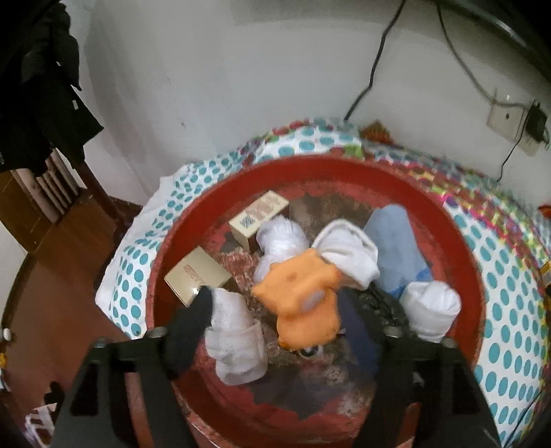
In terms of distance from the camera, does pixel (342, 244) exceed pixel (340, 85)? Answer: no
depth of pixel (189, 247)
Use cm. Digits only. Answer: 22.0
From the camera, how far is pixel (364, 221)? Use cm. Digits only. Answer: 23.5
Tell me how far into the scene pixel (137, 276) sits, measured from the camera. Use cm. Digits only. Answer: 33.5
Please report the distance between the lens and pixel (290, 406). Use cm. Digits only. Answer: 12.7
